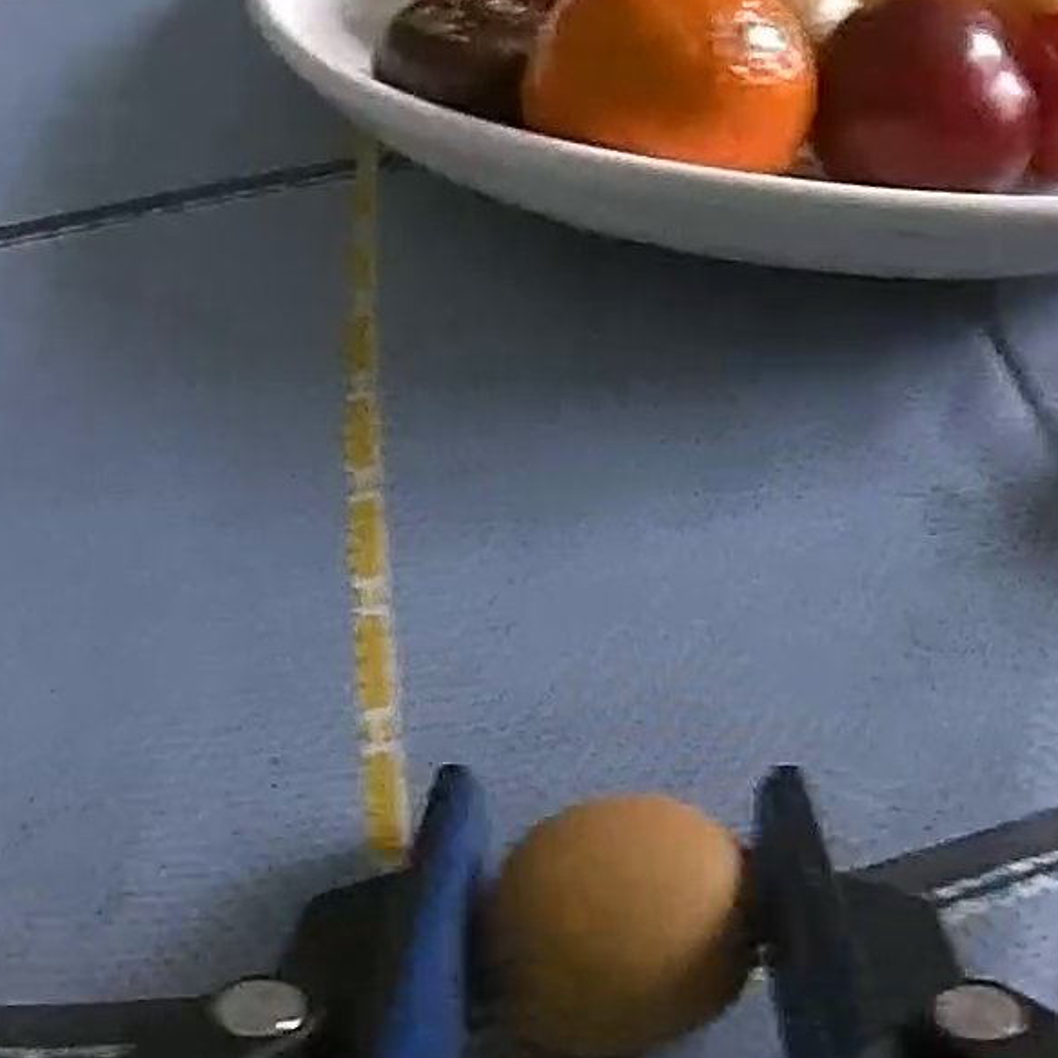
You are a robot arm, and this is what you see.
quick one: in the image, would the big orange at (672, 55) go down or up to get to the small tan-brown round fruit at (612, 915)?
A: up B: down
B: down
The big orange at (672, 55) is fixed. To meet it, should the small tan-brown round fruit at (612, 915) go farther from the camera or closer to the camera? Choose one of those two.
A: closer B: farther
B: farther
Robot gripper fingers open to 5cm: is the small tan-brown round fruit at (612, 915) too wide to fit between them?
A: No B: Yes
A: No
